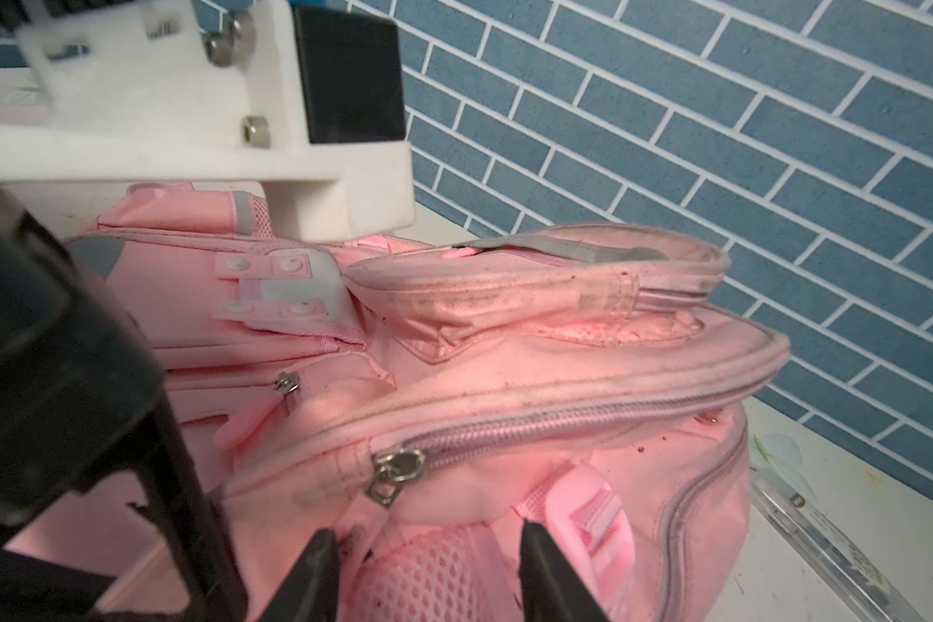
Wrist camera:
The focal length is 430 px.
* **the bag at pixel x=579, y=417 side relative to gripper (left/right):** right
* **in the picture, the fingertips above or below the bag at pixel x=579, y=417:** below
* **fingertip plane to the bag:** 39 mm
